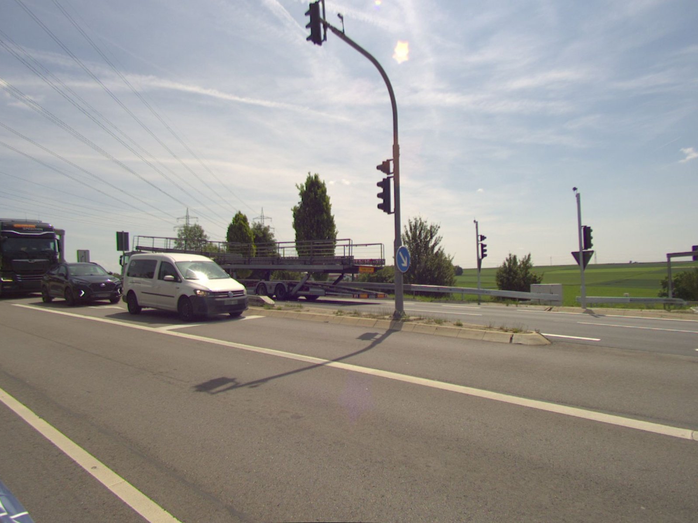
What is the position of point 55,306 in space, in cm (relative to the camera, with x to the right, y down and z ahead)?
(-1123, 168, 1616)

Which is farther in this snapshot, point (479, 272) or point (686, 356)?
point (479, 272)

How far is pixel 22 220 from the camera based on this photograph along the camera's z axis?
22667mm

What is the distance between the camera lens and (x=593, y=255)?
650 inches

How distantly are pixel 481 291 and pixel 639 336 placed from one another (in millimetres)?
15038

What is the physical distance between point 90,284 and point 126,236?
16.8ft

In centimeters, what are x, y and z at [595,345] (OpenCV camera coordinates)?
(429, 142, 779)

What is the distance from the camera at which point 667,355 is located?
704cm

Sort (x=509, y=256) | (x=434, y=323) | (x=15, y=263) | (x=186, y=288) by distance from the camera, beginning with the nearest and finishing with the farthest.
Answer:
(x=434, y=323), (x=186, y=288), (x=15, y=263), (x=509, y=256)

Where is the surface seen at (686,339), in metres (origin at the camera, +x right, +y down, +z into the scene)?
(6.83, 1.55, 9.16)

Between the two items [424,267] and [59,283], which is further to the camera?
[424,267]

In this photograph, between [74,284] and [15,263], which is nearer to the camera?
[74,284]

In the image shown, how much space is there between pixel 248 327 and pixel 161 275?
3.81 m

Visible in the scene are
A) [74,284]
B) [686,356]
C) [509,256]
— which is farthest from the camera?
[509,256]

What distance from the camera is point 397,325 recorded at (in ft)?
31.3

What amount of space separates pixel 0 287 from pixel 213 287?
15648mm

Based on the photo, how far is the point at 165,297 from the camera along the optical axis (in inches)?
461

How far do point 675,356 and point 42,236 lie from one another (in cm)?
2505

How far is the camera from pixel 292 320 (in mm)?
11100

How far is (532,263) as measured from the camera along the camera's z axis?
42.4 meters

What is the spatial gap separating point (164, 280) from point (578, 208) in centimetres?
1464

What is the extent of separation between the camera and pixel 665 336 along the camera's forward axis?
31.4 feet

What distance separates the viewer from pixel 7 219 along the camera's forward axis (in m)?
22.1
